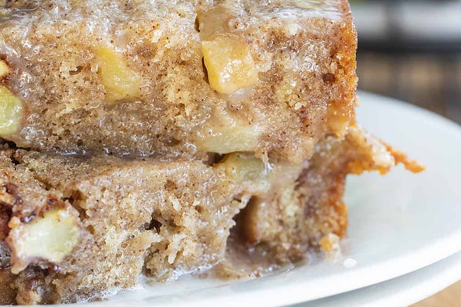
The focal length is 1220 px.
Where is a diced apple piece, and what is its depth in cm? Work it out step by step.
Location: (42, 238)
Opposite edges: (12, 251), (76, 224)
Apparent size = √((76 − 12)² + (251 − 224)²) = 69 px
Physical size ≈ 1.6 cm
Depth = focal length × physical size / apparent size = 1220 × 1.6 / 69 = 28.3 cm
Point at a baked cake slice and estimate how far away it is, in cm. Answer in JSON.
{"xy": [138, 216], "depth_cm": 28.4}
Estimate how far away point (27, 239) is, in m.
0.269
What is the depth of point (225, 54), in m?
0.282
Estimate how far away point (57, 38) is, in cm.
27.9
